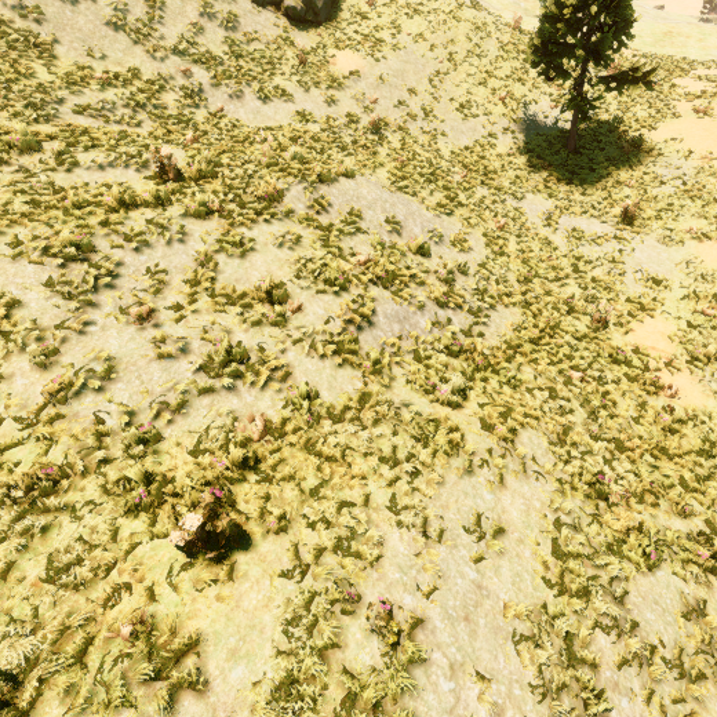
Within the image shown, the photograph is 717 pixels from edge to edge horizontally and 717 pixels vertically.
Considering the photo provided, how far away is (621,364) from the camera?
11187 mm

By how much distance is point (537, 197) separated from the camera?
17167mm

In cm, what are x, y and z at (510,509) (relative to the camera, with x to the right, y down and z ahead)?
(237, 233, 676)

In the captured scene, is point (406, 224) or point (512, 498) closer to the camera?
point (512, 498)

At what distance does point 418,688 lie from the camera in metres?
4.78

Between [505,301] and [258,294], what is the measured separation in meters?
6.88

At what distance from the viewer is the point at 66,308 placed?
7724 mm

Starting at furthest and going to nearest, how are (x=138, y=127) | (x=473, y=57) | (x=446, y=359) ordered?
(x=473, y=57)
(x=138, y=127)
(x=446, y=359)

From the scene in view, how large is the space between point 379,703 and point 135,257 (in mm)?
8358

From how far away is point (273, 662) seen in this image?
469cm

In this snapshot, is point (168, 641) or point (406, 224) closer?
point (168, 641)

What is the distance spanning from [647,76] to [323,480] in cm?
1922

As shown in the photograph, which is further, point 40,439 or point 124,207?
point 124,207

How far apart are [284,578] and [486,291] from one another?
9355 millimetres

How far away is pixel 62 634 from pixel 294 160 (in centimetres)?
1155

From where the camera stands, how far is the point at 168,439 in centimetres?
657

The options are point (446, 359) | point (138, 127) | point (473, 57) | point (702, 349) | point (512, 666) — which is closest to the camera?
point (512, 666)

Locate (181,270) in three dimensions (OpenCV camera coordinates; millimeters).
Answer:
(-3515, -1765, 9019)

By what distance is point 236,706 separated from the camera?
14.6 ft

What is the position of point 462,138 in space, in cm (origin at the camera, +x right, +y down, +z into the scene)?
(464, -977, 1902)

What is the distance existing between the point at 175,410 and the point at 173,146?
8978mm

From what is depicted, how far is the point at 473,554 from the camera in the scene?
6011mm

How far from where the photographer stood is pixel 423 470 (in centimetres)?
676
